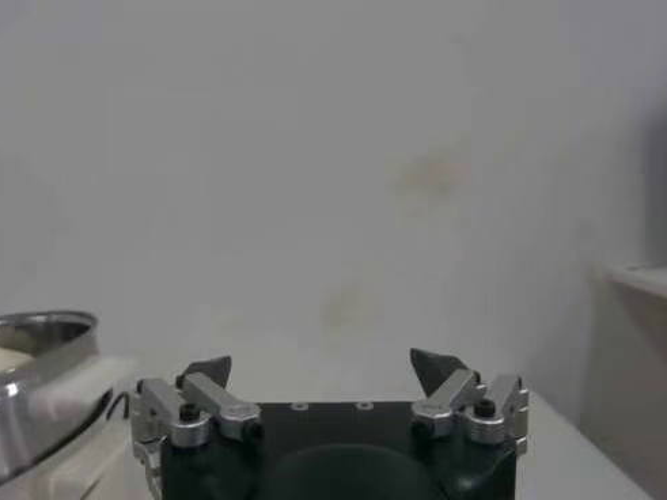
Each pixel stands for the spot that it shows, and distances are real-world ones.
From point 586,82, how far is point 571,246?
0.241 m

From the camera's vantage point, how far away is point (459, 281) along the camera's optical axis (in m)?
0.697

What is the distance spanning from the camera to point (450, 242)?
690 millimetres

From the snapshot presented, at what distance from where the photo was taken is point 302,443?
14.4 cm

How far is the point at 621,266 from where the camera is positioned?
2.336 feet

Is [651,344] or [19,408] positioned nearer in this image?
[19,408]

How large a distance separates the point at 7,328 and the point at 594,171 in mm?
818

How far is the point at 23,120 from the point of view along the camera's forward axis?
2.063 ft

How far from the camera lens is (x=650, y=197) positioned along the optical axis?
70.5 centimetres

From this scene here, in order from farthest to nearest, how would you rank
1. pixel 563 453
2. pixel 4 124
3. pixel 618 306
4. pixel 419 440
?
pixel 618 306
pixel 4 124
pixel 563 453
pixel 419 440

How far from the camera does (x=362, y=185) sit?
26.45 inches

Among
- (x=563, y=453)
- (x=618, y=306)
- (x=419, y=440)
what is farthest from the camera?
(x=618, y=306)

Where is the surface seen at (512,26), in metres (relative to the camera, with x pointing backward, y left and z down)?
(-0.666, -0.257, -0.321)

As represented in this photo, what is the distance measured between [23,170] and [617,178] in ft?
2.919

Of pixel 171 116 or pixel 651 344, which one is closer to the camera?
pixel 171 116

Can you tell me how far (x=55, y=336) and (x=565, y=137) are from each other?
2.410 ft

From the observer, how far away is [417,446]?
0.145 m

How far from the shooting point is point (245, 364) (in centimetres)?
68.8

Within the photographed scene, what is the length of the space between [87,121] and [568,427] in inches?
30.35

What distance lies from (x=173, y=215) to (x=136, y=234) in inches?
2.51

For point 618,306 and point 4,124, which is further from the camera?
point 618,306

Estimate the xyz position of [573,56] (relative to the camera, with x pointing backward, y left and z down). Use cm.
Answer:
(-67.7, -34.8, -28.1)

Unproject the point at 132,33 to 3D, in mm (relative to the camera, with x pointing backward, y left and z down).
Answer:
(-627, 291, -312)
